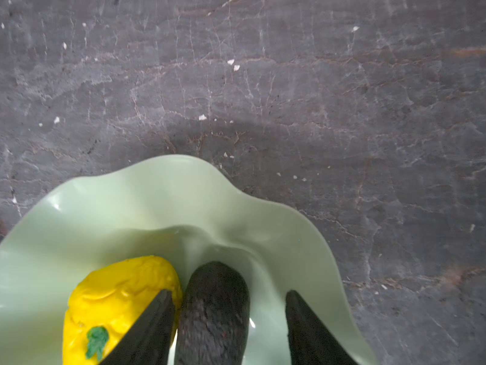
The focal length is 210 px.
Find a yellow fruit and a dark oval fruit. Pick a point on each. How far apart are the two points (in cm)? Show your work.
Yellow fruit: at (115, 293), depth ≈ 10.8 cm
Dark oval fruit: at (212, 330), depth ≈ 10.1 cm
Difference across the image ≈ 5.4 cm
Depth difference = 10.8 − 10.1 = 0.7 cm
Straight-line distance = √(difference across the image² + depth difference²) = √(5.4² + 0.7²) = 5.4 cm
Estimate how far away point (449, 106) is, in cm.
16.3
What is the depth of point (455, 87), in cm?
16.4
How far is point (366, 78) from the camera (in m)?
0.170
